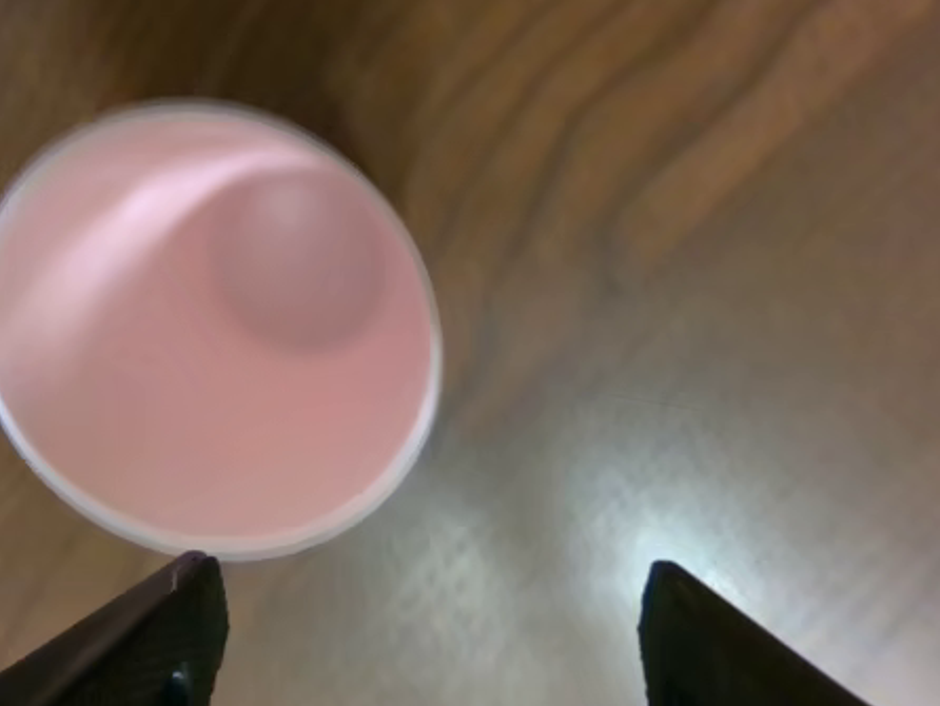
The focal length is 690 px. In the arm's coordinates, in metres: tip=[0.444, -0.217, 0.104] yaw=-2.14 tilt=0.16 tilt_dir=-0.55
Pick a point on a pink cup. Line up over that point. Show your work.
Pink cup: pixel (207, 323)
Spot straight below the gripper: (426, 381)
Error right in the picture ~ -0.058 m
Error up in the picture ~ 0.020 m
Picture right, in the arm's axes = (cos(yaw), sin(yaw)) = (cos(-2.14), sin(-2.14)) = (-0.539, -0.842)
Picture up, in the arm's axes = (-sin(yaw), cos(yaw)) = (0.842, -0.539)
Move = error right * picture right + error up * picture up = -0.058 * (-0.539, -0.842) + 0.020 * (0.842, -0.539) = (0.048, 0.038) m
New position = tip + move = (0.444, -0.217) + (0.048, 0.038) = (0.492, -0.179) m
Length of the move = sqrt(0.048**2 + 0.038**2) = 0.061 m
Lined up already (within 0.02 m)? 0.061 >= 0.02, so no
